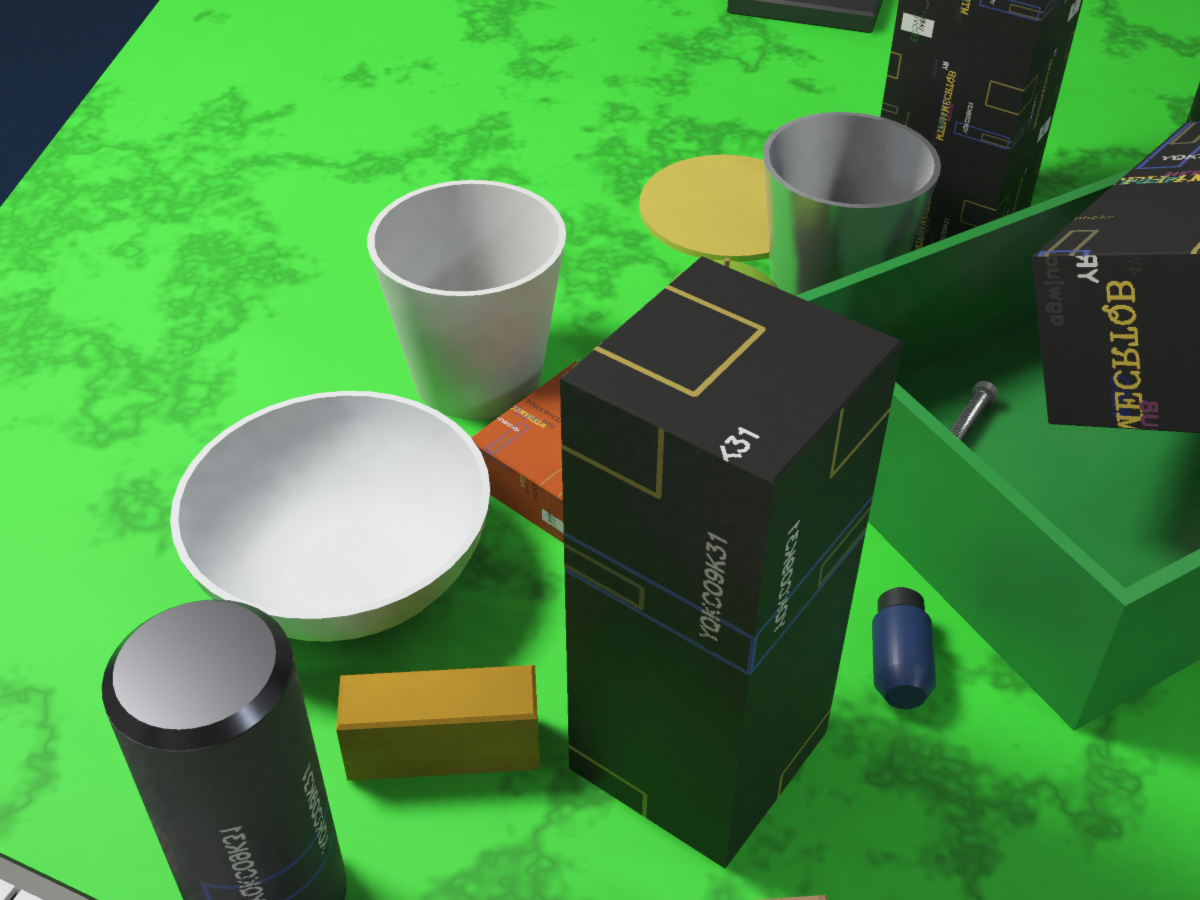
[request] Determine whether the cup at (x=464, y=252) is positioned farther from the camera than the plug at (x=903, y=649).
A) Yes
B) No
[reply] A) Yes
[request] If I'm looking through this camera, how far away is the bolt at (x=975, y=408)?
A) 65.2 cm
B) 39.5 cm
[reply] A) 65.2 cm
[request] Estimate the camera's range to point (x=111, y=660).
A) 19.1 cm
B) 39.8 cm
[reply] B) 39.8 cm
[request] How distant is the cup at (x=464, y=252) from point (x=1114, y=712)?
A) 35.7 cm
B) 132.4 cm
C) 68.8 cm
[reply] A) 35.7 cm
